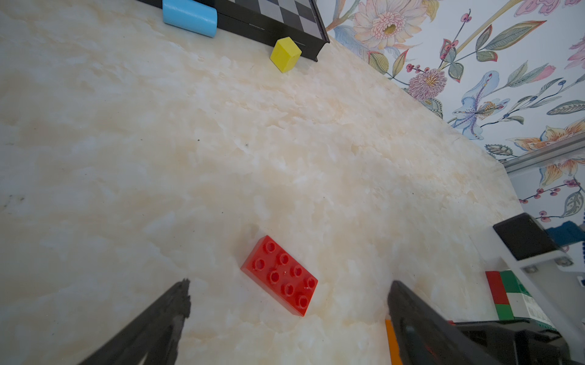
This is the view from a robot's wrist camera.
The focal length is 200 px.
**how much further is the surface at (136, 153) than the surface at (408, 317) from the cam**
~0.096 metres

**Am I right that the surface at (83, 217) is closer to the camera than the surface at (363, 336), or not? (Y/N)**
Y

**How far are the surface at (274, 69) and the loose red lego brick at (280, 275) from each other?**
~0.267 metres

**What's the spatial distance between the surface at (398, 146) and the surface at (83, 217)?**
~0.440 metres

